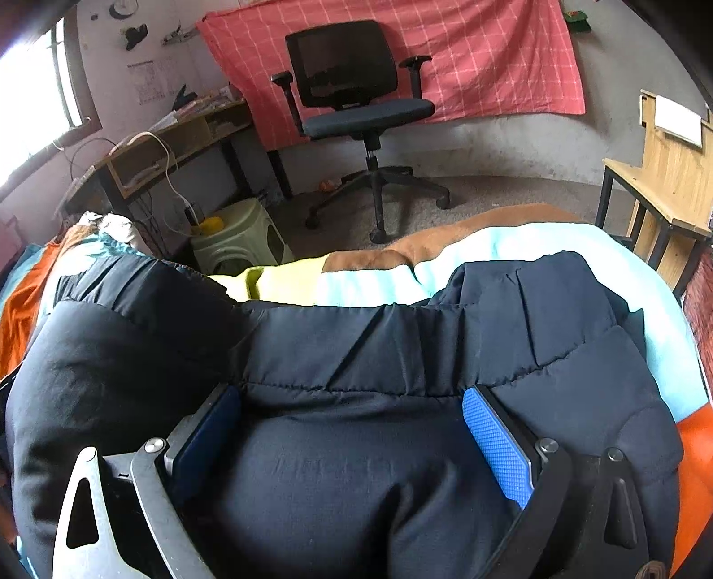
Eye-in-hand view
Input: When you look at this photo, can you tell me which of the two, the spot at pixel x=423, y=365 or the spot at pixel x=354, y=491, is positioned farther away from the camera that took it?
Output: the spot at pixel x=423, y=365
Input: Which sits closer to the camera, the spot at pixel x=183, y=173 or the spot at pixel x=374, y=438, in this frame?
Output: the spot at pixel x=374, y=438
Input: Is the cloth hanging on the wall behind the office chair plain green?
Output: No, it is red with a checked pattern.
Input: The spot at pixel x=239, y=411 — depth?
Output: 10.4 cm
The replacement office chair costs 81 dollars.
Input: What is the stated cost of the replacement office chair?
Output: The replacement office chair costs 81 dollars.
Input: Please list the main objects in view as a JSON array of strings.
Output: ["office chair", "checked cloth", "padded garment", "wooden desk", "plastic stool", "wooden chair", "multicoloured bedding", "window"]
Input: For this image, determine the depth of the wooden desk @ x=177, y=142.
Output: 72.1 cm
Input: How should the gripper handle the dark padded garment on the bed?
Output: Grip the fabric gently and lift slowly.
